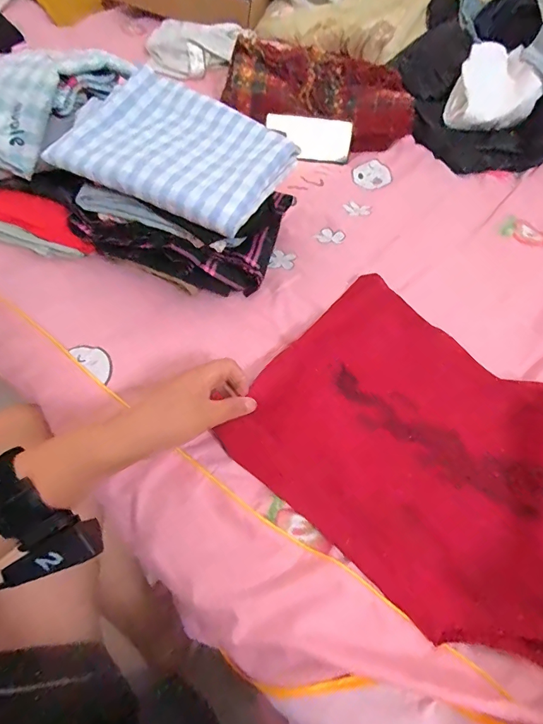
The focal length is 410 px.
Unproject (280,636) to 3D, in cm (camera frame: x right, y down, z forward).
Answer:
(0.7, 21.3, 31.3)

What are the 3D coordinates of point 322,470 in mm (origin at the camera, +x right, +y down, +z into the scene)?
(50, 106, 394)

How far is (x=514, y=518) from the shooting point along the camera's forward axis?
14.36 inches

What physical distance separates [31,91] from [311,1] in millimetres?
879

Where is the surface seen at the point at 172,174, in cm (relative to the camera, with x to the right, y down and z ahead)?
(-10.8, -20.4, 44.4)

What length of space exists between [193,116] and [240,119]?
6.1 centimetres

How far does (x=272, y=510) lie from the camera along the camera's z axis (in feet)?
1.240

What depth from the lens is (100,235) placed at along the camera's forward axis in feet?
1.715

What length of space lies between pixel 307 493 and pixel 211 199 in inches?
12.42

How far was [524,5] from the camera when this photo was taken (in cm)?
77.8

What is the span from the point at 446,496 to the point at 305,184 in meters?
0.521

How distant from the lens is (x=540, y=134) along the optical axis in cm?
75.1

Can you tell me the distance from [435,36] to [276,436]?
35.44 inches

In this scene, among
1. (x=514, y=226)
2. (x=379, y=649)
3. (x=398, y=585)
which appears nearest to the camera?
(x=379, y=649)

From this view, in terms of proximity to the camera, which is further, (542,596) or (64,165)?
(64,165)

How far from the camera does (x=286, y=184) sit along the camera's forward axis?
66.3cm

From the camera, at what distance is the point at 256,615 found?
12.76 inches

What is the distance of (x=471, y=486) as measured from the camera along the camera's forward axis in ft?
1.273

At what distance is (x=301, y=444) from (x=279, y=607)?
0.452 feet

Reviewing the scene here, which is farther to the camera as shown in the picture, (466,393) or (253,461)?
(466,393)

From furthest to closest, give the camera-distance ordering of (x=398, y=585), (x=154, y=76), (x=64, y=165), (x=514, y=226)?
1. (x=514, y=226)
2. (x=154, y=76)
3. (x=64, y=165)
4. (x=398, y=585)

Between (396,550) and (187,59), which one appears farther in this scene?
(187,59)

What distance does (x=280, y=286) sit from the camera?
526mm
